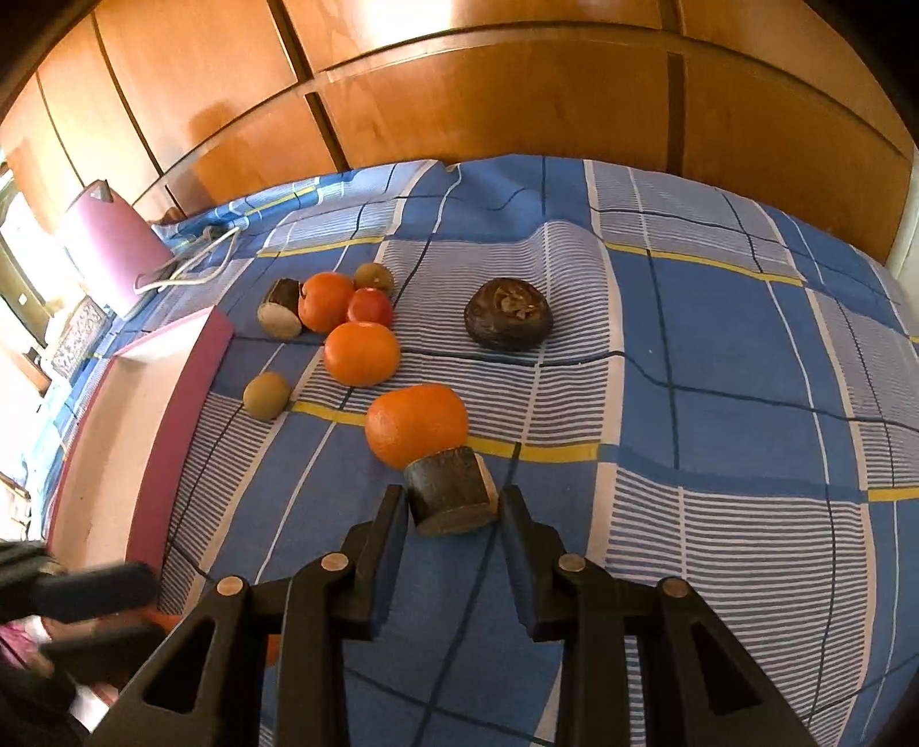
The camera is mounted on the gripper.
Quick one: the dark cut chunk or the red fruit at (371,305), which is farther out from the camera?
red fruit
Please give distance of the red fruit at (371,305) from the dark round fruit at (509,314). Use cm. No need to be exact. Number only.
8
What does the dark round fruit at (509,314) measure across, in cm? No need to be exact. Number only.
4
